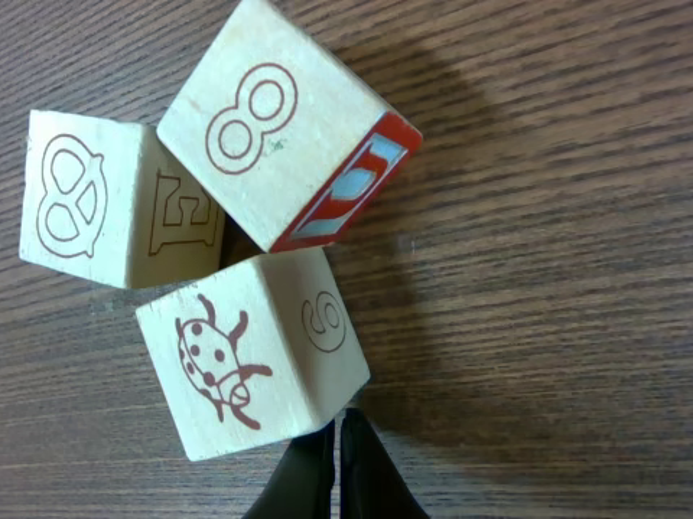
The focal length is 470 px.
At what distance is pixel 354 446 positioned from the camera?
7.4 cm

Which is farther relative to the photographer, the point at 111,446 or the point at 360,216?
the point at 111,446

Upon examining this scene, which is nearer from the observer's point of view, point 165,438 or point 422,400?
point 422,400

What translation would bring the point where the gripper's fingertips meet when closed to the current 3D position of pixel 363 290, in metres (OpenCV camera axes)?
(0.006, -0.028, 0.007)

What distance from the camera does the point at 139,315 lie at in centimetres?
8.5

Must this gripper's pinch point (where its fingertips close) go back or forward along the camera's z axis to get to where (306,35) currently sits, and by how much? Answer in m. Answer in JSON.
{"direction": "back", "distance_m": 0.025}

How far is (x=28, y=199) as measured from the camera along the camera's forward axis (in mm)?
91

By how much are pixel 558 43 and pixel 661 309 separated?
5.1 cm

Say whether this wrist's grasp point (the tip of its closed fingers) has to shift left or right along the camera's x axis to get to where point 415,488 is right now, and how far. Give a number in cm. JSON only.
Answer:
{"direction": "right", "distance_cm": 1.7}

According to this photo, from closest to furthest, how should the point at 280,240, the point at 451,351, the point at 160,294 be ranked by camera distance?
the point at 280,240 → the point at 451,351 → the point at 160,294

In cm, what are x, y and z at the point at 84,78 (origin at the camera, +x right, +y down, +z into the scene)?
(-7.0, -4.8, 12.2)

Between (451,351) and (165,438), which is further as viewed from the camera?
(165,438)

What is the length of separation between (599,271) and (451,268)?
0.027m

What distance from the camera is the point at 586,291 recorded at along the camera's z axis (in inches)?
3.43

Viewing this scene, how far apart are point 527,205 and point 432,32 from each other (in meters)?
0.039

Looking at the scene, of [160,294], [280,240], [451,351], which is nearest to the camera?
[280,240]

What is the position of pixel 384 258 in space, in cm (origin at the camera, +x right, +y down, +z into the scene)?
(0.8, 0.0, 9.9)

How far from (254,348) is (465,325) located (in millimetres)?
43

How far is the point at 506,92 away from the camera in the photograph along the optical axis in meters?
0.089

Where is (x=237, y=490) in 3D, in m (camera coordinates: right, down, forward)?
(-0.027, 0.058, 0.117)

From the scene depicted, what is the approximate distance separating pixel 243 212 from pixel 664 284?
7.4 cm

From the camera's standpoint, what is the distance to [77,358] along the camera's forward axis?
0.132 meters

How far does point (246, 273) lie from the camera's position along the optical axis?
76mm

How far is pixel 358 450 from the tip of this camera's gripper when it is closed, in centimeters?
2.3

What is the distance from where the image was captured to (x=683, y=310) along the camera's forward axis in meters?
0.082

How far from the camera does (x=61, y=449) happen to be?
13.7 centimetres

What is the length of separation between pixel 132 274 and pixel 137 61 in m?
0.063
